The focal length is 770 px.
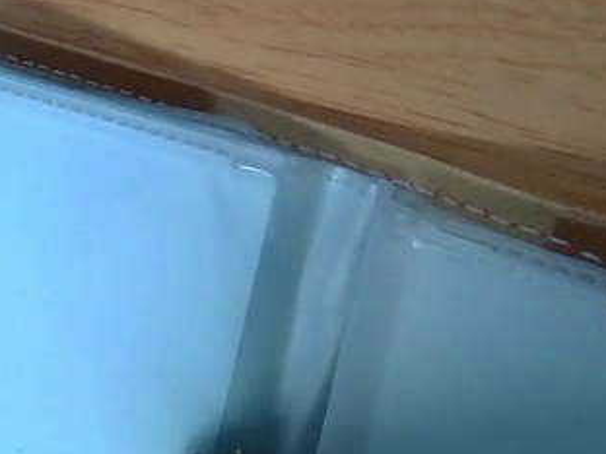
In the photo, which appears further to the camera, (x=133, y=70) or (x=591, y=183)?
(x=133, y=70)

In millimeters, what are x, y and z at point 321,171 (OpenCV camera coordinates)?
(2, -6, 83)

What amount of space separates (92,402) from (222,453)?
0.74 inches

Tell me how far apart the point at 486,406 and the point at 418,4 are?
4.2cm

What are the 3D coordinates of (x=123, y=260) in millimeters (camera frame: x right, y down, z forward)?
(-22, 4, 92)

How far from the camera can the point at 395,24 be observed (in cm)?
8.4

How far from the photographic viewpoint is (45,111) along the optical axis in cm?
9.6

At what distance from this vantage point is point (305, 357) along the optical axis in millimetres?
85

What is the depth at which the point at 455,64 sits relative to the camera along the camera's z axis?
8.2 centimetres

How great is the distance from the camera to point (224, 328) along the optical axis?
0.088 meters

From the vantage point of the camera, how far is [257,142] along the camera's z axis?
87 mm

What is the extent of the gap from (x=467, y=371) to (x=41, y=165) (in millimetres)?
58

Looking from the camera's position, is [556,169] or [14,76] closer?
[556,169]

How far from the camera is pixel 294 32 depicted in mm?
89

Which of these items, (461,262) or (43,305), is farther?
(43,305)

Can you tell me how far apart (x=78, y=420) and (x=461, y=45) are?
0.212 feet

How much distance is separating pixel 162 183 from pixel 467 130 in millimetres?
35

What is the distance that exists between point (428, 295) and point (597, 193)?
19 millimetres

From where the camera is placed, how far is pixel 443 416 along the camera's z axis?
3.08 inches

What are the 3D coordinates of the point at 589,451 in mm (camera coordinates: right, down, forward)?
(26, 20, 72)

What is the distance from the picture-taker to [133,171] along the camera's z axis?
91 mm
